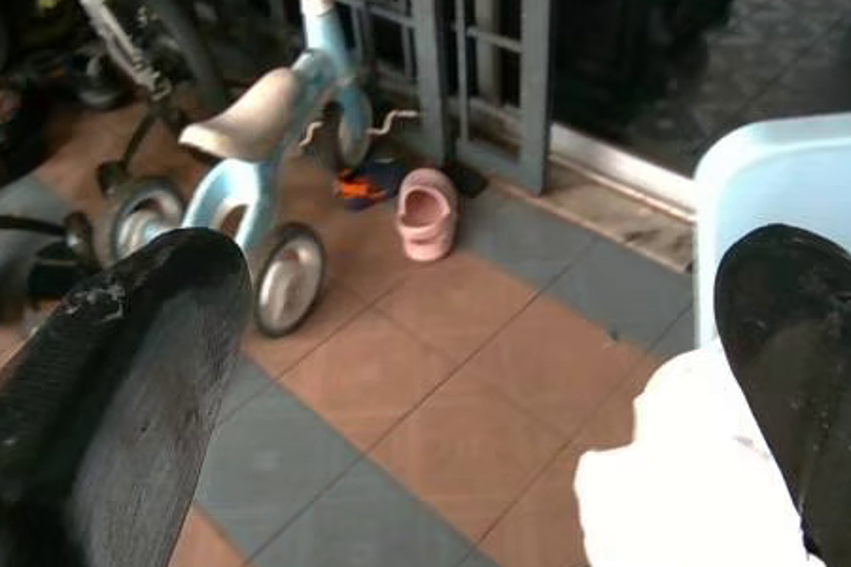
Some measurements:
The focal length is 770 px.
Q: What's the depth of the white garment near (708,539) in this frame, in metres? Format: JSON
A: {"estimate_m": 0.295}
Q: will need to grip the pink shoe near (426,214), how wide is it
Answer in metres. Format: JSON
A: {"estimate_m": 0.098}
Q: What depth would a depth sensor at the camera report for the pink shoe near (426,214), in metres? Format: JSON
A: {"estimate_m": 1.213}
